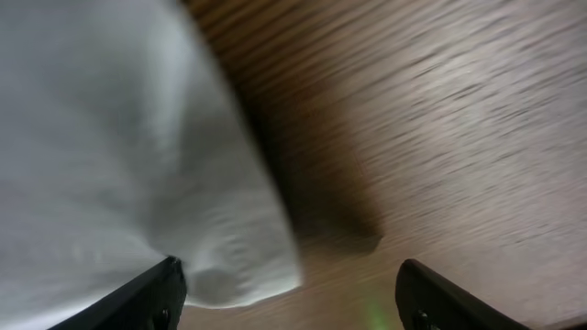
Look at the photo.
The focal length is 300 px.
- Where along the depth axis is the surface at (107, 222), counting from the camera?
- about 8.6 cm
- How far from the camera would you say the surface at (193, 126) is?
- about 6.7 cm
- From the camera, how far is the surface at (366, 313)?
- about 13.2 cm
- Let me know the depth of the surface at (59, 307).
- about 10.7 cm
